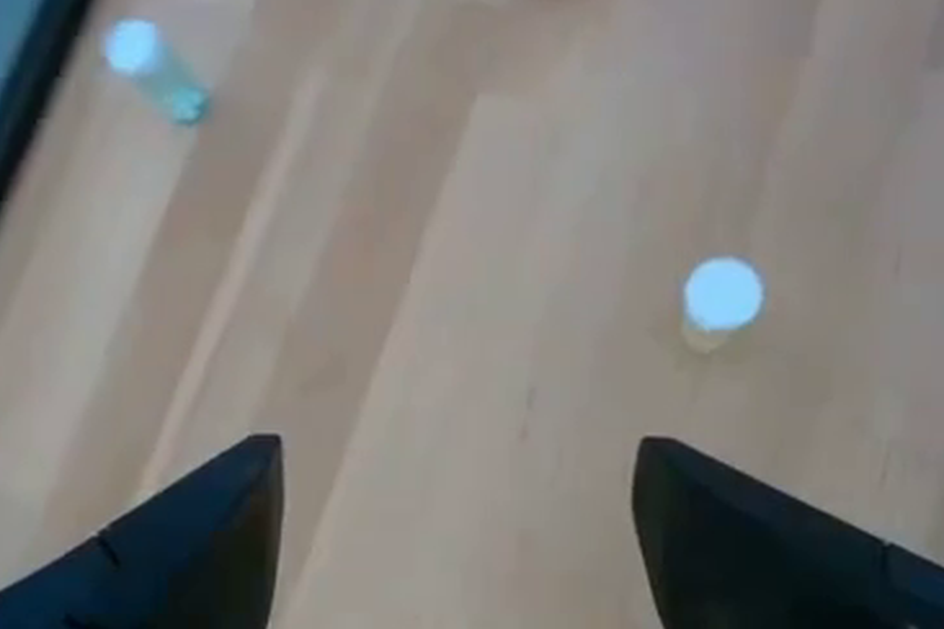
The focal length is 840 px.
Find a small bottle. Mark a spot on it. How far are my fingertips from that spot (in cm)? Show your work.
Where the fingertips would meet: pixel (458, 489), depth ≈ 11.0 cm
Small bottle: pixel (143, 60), depth ≈ 39.4 cm
Forward = object depth - fingertip depth = 39.4 - 11.0 = 28.4 cm
Right of the fingertips ≈ -12.3 cm
Down from the fingertips ≈ -15.3 cm
Straight-line distance = sqrt(forward^2 + right^2 + down^2) = sqrt(28.4^2 + (-12.3)^2 + (-15.3)^2) = 34.5 cm
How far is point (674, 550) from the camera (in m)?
0.091
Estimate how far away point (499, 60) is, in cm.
41.4
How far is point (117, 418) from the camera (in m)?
0.423
